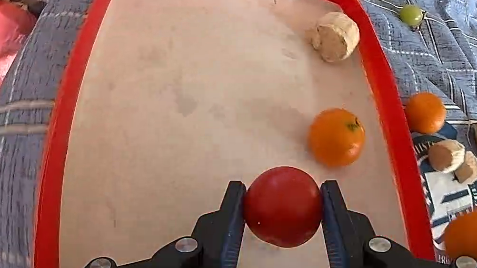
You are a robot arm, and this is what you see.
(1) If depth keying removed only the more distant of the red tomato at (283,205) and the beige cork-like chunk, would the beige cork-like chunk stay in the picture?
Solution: no
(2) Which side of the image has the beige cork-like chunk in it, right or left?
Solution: right
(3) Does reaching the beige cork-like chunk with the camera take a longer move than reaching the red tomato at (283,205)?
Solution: yes
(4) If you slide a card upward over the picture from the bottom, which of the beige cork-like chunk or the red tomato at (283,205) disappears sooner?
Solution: the red tomato
